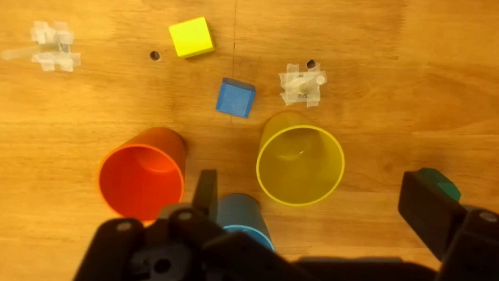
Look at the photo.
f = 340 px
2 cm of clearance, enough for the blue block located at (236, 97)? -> No
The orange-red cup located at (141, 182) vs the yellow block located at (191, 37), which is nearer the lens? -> Comparing the orange-red cup located at (141, 182) with the yellow block located at (191, 37), the nearer to the camera is the yellow block.
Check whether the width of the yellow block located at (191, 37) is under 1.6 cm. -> No
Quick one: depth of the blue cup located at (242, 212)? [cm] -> From where the picture was taken, the blue cup located at (242, 212) is about 35.5 cm away.
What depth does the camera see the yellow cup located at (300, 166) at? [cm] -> The yellow cup located at (300, 166) appears at a camera distance of 37.1 cm.
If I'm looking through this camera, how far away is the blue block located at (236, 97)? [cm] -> From the lens, the blue block located at (236, 97) is about 33.7 cm away.
